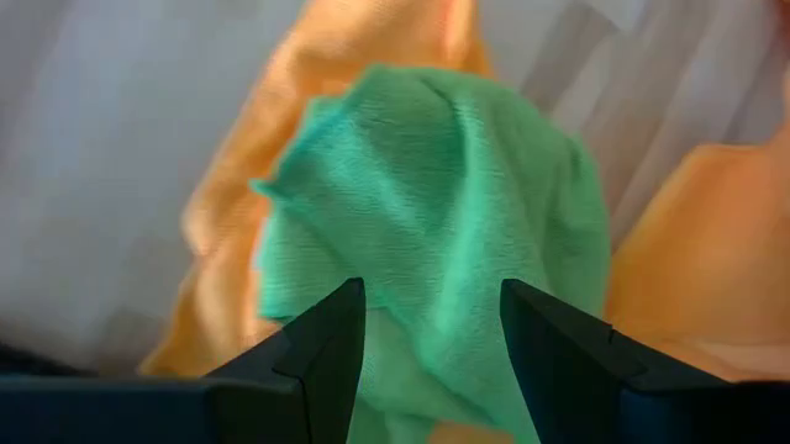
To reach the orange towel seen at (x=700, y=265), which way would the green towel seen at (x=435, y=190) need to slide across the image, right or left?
right
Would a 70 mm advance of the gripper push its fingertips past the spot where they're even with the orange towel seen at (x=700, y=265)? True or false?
false
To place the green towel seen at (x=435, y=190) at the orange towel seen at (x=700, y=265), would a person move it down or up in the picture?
down
